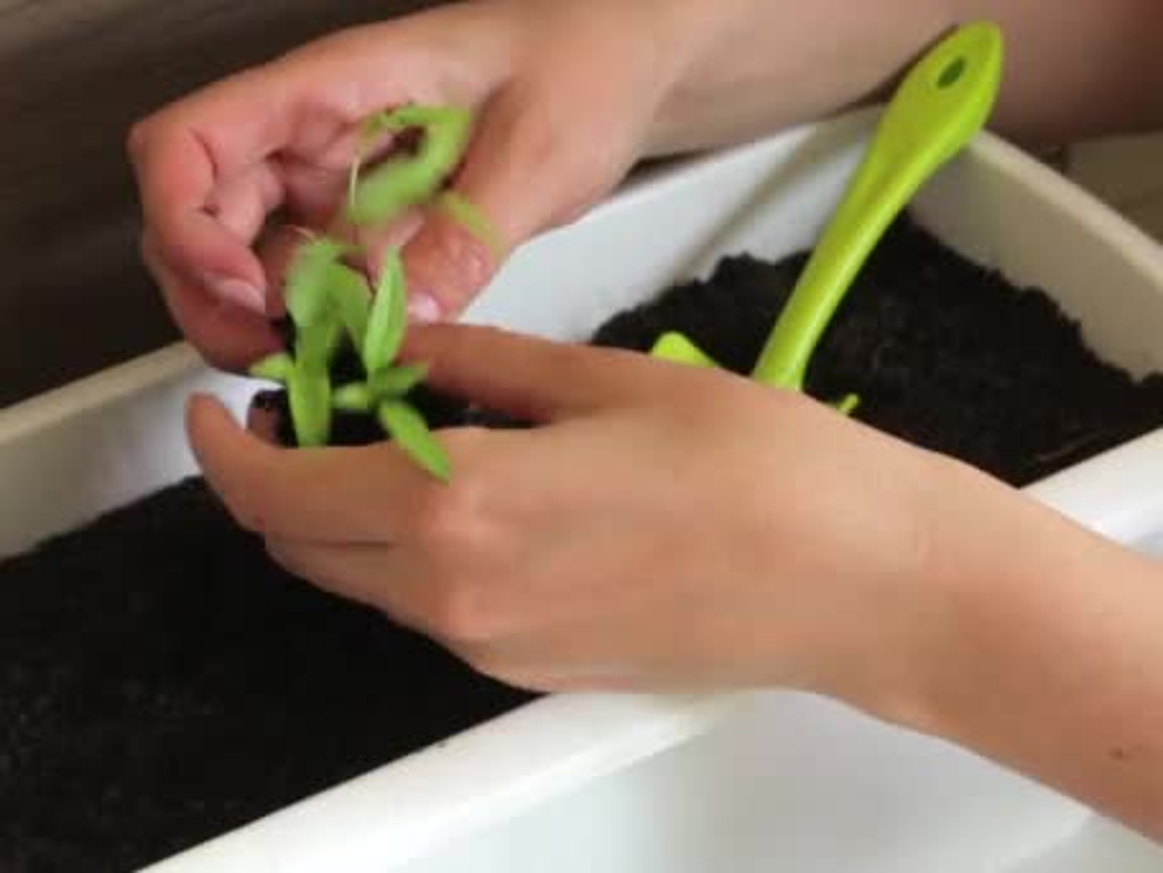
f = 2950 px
dist the small green sprout @ 363,305 to the green plastic scoop @ 878,192? (Unit: mm)
194
Give an estimate of the overall length of the small green sprout @ 363,305. (Unit: mm)
74
The green plastic scoop or the small green sprout @ 363,305, which one's closer?
small green sprout
